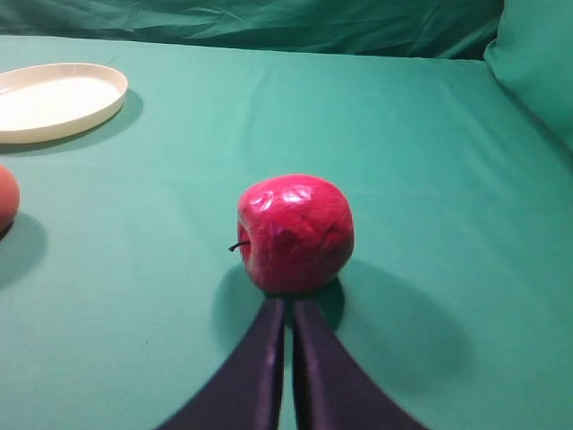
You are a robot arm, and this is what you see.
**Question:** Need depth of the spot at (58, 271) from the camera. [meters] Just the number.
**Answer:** 0.312

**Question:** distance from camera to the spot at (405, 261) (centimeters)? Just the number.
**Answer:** 32.5

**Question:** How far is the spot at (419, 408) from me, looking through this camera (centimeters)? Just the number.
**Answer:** 24.3

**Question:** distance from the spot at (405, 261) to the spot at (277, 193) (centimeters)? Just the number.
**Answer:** 10.1

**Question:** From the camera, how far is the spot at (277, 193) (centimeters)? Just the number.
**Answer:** 26.9

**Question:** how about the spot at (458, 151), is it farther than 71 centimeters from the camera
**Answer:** no

